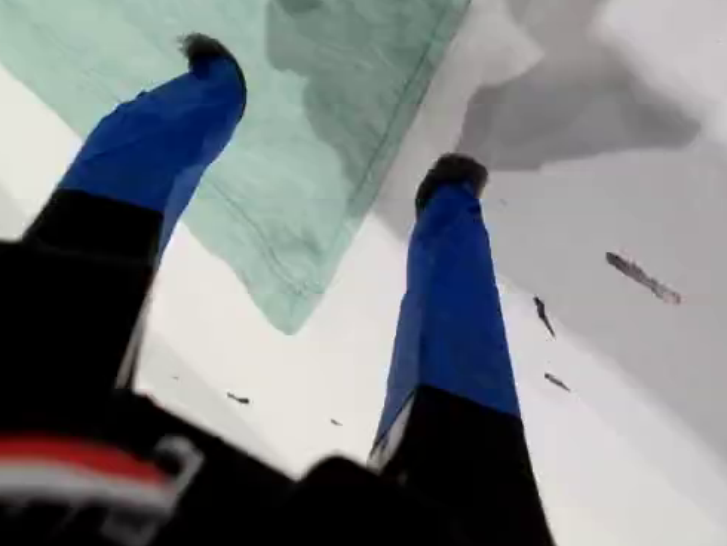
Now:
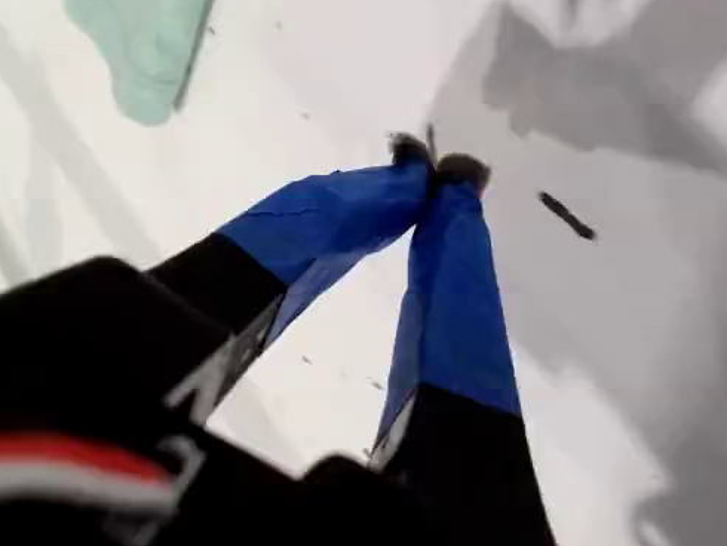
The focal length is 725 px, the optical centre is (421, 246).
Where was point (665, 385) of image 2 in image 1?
out of view
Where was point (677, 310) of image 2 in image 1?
out of view
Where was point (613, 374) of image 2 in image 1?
out of view
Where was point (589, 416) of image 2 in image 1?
out of view
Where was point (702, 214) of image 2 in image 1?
out of view
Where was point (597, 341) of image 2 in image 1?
out of view
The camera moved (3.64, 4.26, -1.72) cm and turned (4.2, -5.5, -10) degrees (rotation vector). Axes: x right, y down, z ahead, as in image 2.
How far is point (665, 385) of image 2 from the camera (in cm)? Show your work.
In image 1: out of view, so can't triangulate
Depth by eye ≈ 16.5 cm
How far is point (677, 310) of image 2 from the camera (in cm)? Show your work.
In image 1: out of view, so can't triangulate
Depth by eye ≈ 15.7 cm
